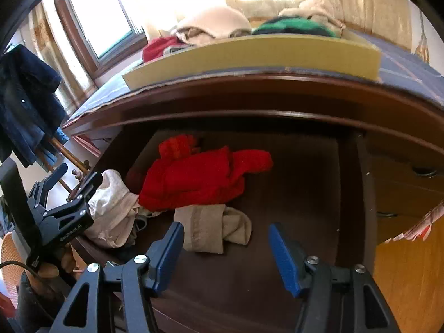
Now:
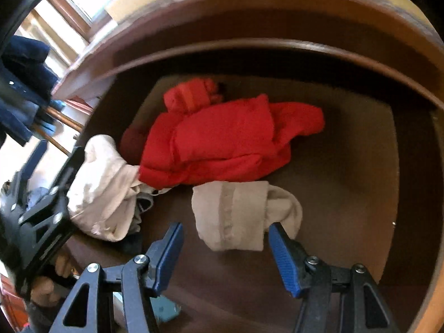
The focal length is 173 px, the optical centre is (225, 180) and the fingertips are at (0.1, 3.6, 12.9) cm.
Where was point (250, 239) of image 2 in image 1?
[212, 243]
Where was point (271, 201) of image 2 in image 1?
[225, 216]
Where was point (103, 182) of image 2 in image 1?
[113, 201]
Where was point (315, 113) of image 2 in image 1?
[263, 155]
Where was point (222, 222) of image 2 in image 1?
[192, 229]
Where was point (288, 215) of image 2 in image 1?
[240, 226]
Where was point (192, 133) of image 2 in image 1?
[177, 173]
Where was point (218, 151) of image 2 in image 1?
[193, 185]
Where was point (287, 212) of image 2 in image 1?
[238, 224]
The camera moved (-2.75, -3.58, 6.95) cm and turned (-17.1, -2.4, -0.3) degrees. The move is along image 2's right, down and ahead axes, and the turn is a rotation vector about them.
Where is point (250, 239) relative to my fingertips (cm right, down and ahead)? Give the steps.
Match in image 1: (212, 243)
Lens distortion: small
Without the rotation = (212, 243) rotated by (17.1, 2.4, 0.3) degrees = (220, 189)
Parallax in y = 189 − 239 = -50 px
Pixels from centre = 189 − 180 = 9 px
Depth = (focal length × move down − pixels from centre × move ahead) ÷ parallax = (173 × (-3.58) − 9 × 6.95) ÷ (-50) = (-619.34 − 62.55) ÷ (-50) = -681.89 ÷ (-50) = 13.6 cm
Right of the camera ≈ 2.0 cm
Down from the camera ≈ 4.9 cm
From the fingertips = (right, down, depth) − fingertips = (2.0, 4.9, 13.6) − (0.1, 3.6, 12.9) = (1.9, 1.3, 0.7) cm
Would the fingertips close on that exact spot? maybe
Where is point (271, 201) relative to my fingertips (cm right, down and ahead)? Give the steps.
Match in image 1: (225, 216)
Lens distortion: small
Without the rotation = (225, 216) rotated by (17.1, 2.4, 0.3) degrees = (232, 164)
Parallax in x = 232 − 271 = -39 px
Pixels from centre = 232 − 225 = 7 px
Depth = (focal length × move right − pixels from centre × move ahead) ÷ parallax = (173 × (-2.75) − 7 × 6.95) ÷ (-39) = (-475.75 − 48.65) ÷ (-39) = -524.4 ÷ (-39) = 13.4 cm
Right of the camera = (x − centre x) × depth ÷ focal length = (271 − 225) × 13.4 ÷ 173 = 3.6 cm
Down from the camera = (y − centre y) × depth ÷ focal length = (201 − 180) × 13.4 ÷ 173 = 1.6 cm
From the fingertips = (right, down, depth) − fingertips = (3.6, 1.6, 13.4) − (0.1, 3.6, 12.9) = (3.5, -2.0, 0.5) cm
Would the fingertips close on that exact spot? maybe
